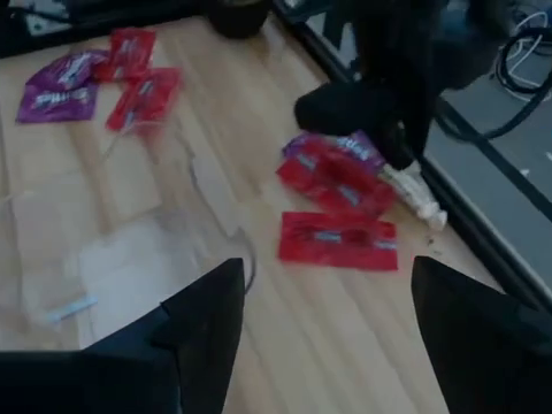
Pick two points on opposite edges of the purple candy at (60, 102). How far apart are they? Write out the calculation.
Actual span: about 8.5 cm
Edges: (21, 104), (95, 101)
Span in pixels = sqrt((95 - 21)^2 + (104 - 101)^2) = 74 px
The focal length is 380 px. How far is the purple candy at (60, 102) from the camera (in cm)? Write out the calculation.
Distance from the camera = focal length * actual span / span in pixels = 380 * 8.5 / 74 = 43.6 cm
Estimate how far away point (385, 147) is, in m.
0.352
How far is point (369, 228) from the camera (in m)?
0.365
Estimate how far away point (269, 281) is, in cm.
33.7
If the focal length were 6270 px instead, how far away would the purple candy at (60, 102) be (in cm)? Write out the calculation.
Distance from the camera = focal length * actual span / span in pixels = 6270 * 8.5 / 74 = 720.2 cm
